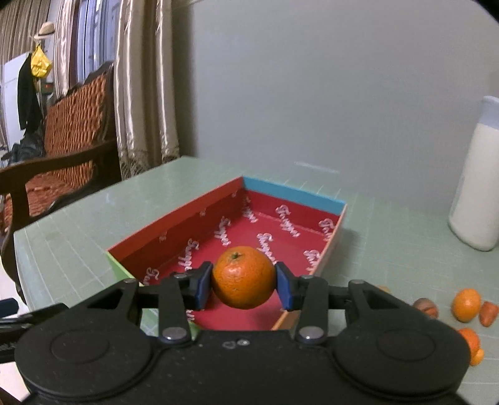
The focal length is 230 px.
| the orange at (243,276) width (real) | 35 millimeters |
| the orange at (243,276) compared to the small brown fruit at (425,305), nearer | the orange |
